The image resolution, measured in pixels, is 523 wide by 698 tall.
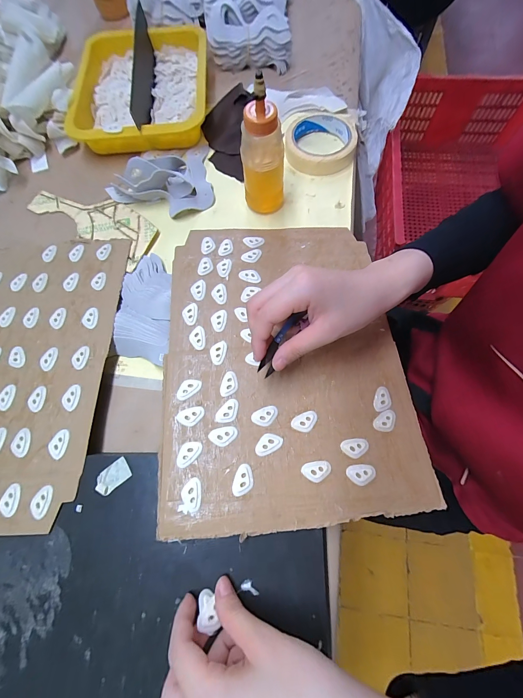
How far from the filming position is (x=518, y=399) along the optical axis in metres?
0.235

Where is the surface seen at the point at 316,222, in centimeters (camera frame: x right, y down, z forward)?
(7.2, -16.6, 37.3)

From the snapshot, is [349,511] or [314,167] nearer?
[349,511]

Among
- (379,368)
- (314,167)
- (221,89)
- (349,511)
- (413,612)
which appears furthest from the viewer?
(413,612)

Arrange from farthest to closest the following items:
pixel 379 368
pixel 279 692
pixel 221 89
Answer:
pixel 221 89
pixel 379 368
pixel 279 692

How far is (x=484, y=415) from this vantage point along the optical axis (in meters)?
0.264

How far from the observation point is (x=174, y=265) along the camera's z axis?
1.103 feet

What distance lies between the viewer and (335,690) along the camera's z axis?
16.1cm

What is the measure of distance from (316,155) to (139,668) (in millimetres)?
556

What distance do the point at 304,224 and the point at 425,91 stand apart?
80.2 cm

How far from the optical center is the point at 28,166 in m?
0.428

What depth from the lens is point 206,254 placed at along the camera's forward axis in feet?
1.111

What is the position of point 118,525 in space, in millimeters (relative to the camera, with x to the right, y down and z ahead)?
(-126, 156, 250)

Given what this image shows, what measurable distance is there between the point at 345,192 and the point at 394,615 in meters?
1.102

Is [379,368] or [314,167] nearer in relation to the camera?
[379,368]

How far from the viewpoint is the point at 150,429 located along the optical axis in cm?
29.9

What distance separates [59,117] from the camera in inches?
16.49

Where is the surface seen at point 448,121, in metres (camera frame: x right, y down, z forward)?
(0.582, -0.707, 0.884)

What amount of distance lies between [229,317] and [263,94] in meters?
0.213

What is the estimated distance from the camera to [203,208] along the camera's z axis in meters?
0.385

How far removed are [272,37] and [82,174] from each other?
37.4 centimetres

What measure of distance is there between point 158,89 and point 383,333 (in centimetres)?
52.4

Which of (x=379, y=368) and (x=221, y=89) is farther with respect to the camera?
(x=221, y=89)
